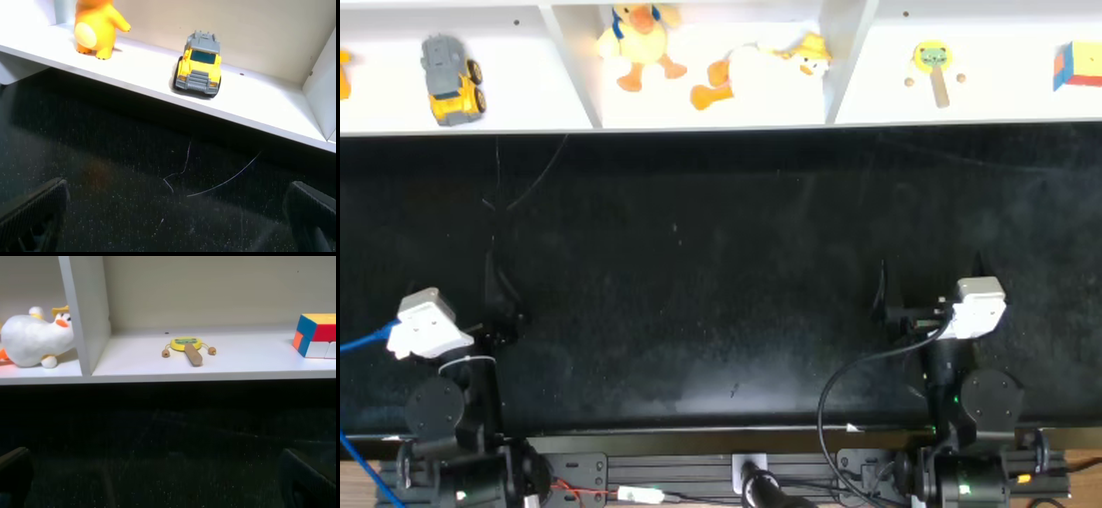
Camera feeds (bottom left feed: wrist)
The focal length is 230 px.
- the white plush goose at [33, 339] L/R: left
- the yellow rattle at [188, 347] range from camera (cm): 35.4
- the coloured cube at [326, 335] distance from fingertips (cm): 34.1
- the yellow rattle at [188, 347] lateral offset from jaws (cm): 6.7 right
